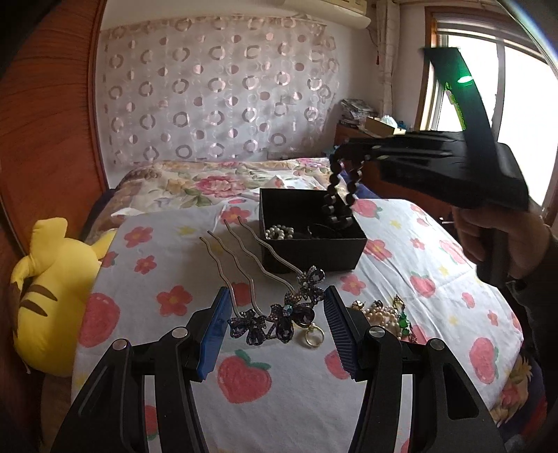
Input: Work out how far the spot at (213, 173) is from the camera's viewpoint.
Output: about 118.0 centimetres
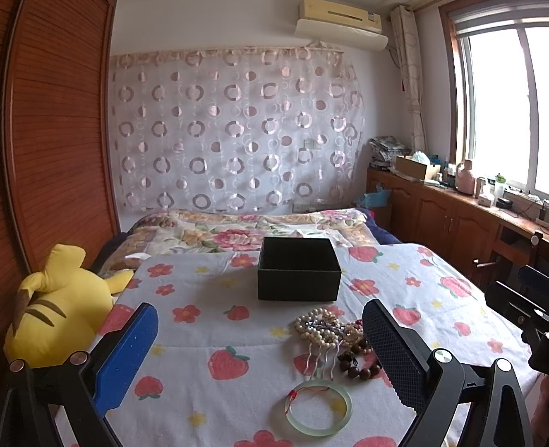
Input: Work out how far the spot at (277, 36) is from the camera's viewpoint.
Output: about 182.3 centimetres
